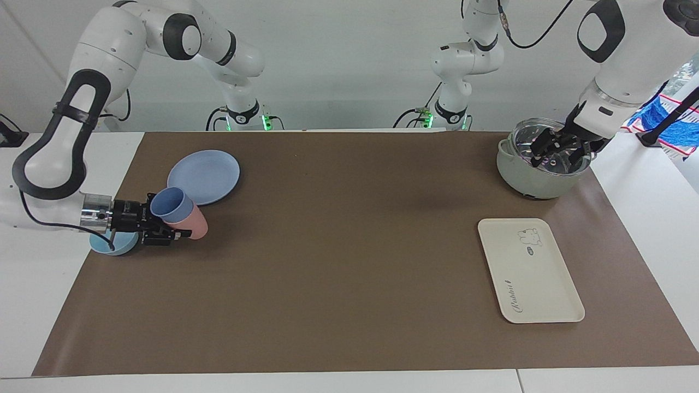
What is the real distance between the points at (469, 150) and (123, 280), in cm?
114.9
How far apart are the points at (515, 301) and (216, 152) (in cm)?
102.3
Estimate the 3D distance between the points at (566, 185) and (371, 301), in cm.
67.7
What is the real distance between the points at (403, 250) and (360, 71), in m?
1.13
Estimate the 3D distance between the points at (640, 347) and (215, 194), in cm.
123.1
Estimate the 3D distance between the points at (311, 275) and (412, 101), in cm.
135.1
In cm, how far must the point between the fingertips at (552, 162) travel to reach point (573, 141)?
9.3
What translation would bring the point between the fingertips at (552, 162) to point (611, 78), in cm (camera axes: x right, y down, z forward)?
-2.9, -11.6, -20.7
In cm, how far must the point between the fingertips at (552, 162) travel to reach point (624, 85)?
24.1
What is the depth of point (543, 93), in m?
1.91
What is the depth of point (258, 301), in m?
0.88
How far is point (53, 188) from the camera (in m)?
0.60
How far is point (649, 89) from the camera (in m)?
0.53
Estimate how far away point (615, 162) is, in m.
1.20
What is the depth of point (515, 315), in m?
0.86
